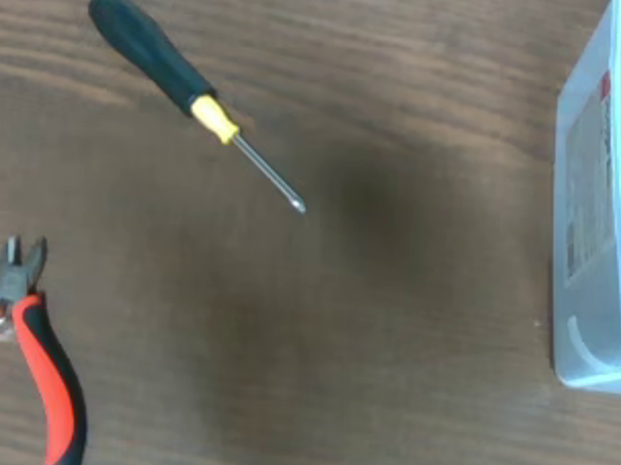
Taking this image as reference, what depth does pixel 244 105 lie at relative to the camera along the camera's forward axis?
346 millimetres

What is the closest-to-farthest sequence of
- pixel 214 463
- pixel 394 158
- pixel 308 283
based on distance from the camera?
pixel 214 463 → pixel 308 283 → pixel 394 158

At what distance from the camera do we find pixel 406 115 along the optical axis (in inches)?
13.72

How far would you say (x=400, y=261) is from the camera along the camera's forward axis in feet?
1.042

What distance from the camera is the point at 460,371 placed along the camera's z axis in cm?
29.8

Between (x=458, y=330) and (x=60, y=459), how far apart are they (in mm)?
179

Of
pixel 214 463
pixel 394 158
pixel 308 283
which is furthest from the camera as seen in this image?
pixel 394 158

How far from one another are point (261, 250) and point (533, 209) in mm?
138

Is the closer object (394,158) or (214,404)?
(214,404)

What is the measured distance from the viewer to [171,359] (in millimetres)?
295

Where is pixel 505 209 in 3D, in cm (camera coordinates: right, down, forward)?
(9.9, -1.1, 33.0)

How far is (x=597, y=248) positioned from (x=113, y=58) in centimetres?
25.1

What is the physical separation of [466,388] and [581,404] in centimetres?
5.5

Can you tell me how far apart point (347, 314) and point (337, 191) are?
0.063 meters

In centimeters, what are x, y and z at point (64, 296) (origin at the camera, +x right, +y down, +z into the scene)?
(-10.8, 2.9, 30.4)

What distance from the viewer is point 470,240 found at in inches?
12.72

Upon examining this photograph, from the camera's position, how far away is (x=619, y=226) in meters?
0.225

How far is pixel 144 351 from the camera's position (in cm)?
29.6

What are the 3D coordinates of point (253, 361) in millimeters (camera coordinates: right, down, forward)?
(-25, 58, 296)

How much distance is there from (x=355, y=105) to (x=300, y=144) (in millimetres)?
37

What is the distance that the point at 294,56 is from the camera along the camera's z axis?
0.359 m

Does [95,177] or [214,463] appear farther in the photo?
[95,177]

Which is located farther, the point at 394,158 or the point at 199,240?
the point at 394,158
